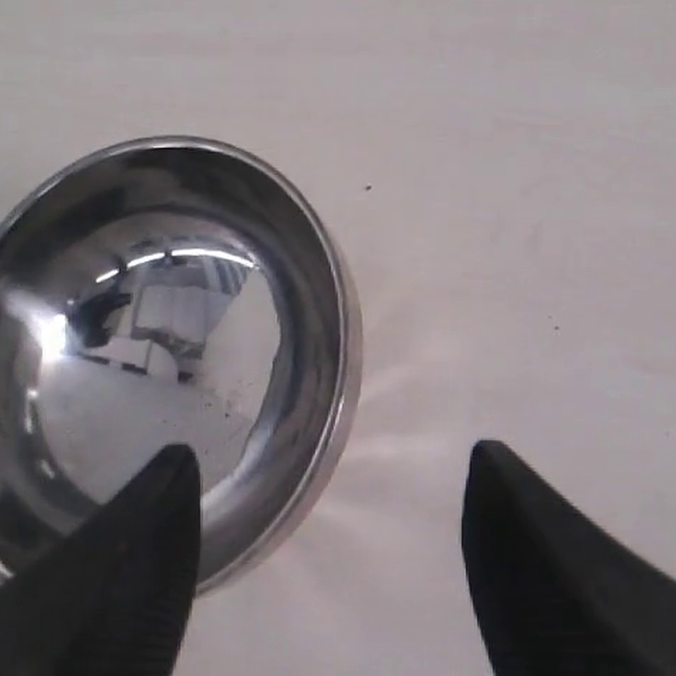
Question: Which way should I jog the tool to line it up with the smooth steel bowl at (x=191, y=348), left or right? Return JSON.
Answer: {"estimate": "left"}

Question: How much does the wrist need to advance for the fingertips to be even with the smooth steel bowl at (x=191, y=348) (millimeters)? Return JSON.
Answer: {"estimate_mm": 142}

